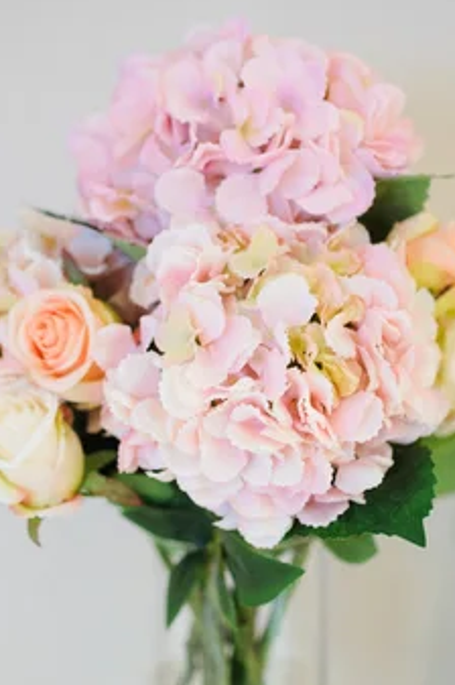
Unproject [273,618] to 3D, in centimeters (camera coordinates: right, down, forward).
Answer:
(4, 23, 79)

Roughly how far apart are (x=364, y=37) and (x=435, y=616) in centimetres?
61

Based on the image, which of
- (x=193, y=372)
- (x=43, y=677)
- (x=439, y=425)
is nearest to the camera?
(x=193, y=372)

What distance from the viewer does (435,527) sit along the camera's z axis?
3.40 ft

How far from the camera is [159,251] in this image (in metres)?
0.67

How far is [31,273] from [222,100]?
181mm

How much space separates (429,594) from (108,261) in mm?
531

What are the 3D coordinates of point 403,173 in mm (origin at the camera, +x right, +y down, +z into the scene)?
(132, -126, 749)

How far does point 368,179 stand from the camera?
683mm

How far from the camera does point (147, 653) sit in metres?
1.03

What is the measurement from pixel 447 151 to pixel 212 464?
1.87ft

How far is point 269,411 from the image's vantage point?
606 mm

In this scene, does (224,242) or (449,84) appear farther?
(449,84)

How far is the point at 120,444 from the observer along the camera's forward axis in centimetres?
68

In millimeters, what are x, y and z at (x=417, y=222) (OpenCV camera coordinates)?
(139, -87, 729)

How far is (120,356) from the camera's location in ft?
2.24

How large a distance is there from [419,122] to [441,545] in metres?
0.45

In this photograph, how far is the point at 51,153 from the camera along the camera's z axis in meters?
1.02

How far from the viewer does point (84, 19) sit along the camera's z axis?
1.02 metres

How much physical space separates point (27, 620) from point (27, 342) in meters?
0.46

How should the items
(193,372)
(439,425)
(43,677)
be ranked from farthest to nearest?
1. (43,677)
2. (439,425)
3. (193,372)

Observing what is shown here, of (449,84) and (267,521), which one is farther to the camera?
(449,84)

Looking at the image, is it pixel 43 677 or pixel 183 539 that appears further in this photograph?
pixel 43 677
